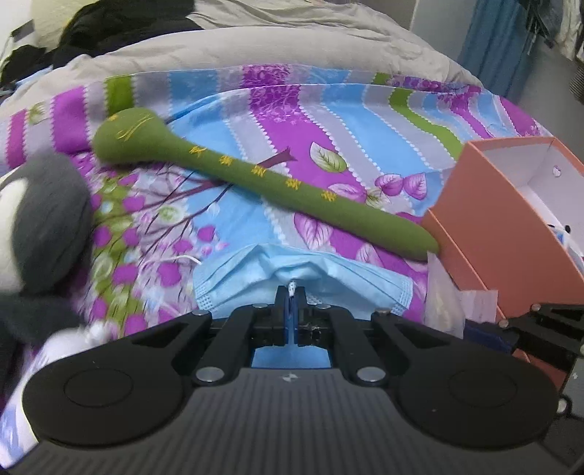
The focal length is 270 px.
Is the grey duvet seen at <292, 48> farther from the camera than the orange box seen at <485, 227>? Yep
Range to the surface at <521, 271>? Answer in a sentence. The scene depth at the surface at <521, 271> is 15.8 centimeters.
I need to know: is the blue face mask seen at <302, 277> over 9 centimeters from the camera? Yep
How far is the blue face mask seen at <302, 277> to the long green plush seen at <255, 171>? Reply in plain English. Straight-line distance, the blue face mask seen at <302, 277> to the long green plush seen at <255, 171>: 14.4 centimeters.
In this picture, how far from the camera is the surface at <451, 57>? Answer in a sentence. Seen from the camera, the surface at <451, 57> lies at a depth of 161.5 centimeters.
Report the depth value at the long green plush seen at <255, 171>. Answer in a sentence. The long green plush seen at <255, 171> lies at roughly 26.5 centimeters from the camera.
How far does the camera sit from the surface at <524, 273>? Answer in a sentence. From the lens, the surface at <524, 273> is about 15.5 centimeters away.
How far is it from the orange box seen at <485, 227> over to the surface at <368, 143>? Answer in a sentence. The surface at <368, 143> lies at a distance from the orange box seen at <485, 227> of about 21.2 centimeters.
